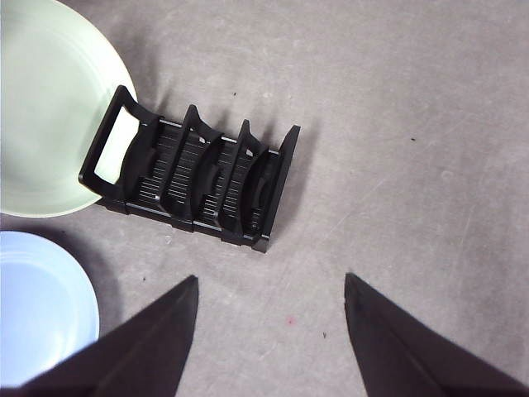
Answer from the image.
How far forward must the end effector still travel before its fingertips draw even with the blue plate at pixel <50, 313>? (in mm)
197 millimeters in the pointing direction.
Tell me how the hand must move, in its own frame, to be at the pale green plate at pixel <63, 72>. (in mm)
The gripper should go 209 millimeters left, 53 millimeters up and 293 millimeters forward.
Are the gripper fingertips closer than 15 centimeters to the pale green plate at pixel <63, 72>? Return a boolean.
False
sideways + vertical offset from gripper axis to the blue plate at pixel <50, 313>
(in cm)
To line the gripper up with the blue plate at pixel <50, 313> in its own frame, it should move 21.6 centimeters left and 16.7 centimeters down.
